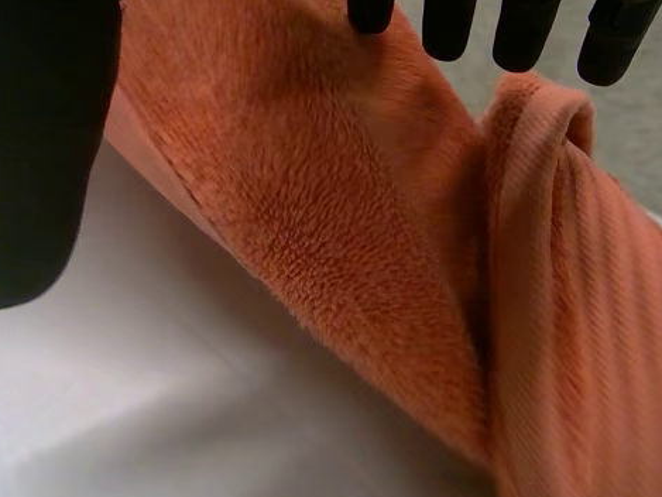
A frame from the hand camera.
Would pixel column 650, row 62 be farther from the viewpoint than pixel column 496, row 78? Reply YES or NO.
NO
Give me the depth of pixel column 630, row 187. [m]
Approximately 0.591 m.
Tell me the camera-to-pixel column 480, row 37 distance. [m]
Its depth is about 0.652 m.
